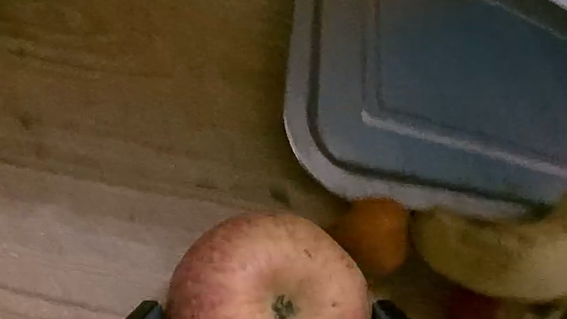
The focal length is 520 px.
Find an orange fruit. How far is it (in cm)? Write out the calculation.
Position in the image: (372, 231)
Endpoints: (353, 203), (403, 262)
Size in pixels = sqrt((403 - 353)**2 + (262 - 203)**2) = 77 px
True size ~ 3.1 cm
Depth = focal length * true size / size in pixels = 520 * 3.1 / 77 = 20.9 cm
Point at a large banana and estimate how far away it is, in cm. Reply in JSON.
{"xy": [541, 259], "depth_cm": 19.3}
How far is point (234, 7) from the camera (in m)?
0.252
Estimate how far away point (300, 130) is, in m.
0.224
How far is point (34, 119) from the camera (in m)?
0.200
